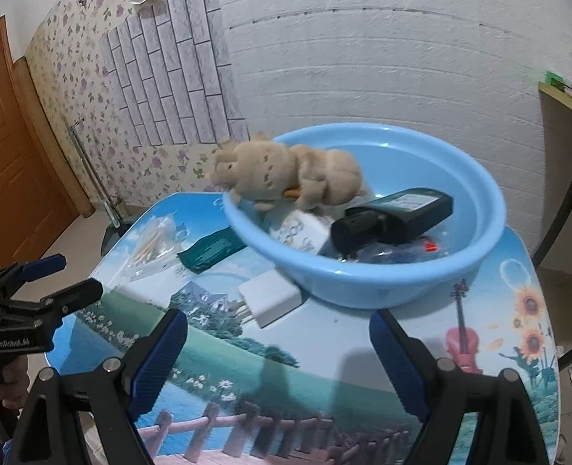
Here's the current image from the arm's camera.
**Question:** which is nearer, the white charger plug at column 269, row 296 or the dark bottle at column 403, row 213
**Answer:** The dark bottle

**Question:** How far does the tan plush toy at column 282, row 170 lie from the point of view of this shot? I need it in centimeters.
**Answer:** 17.1 cm

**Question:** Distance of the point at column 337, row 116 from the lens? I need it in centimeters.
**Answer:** 66.7 cm

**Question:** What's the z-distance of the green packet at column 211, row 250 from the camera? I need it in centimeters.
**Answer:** 28.8 cm

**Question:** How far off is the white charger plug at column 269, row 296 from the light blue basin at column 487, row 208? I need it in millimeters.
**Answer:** 204 mm

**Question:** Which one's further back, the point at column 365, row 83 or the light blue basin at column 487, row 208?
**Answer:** The point at column 365, row 83

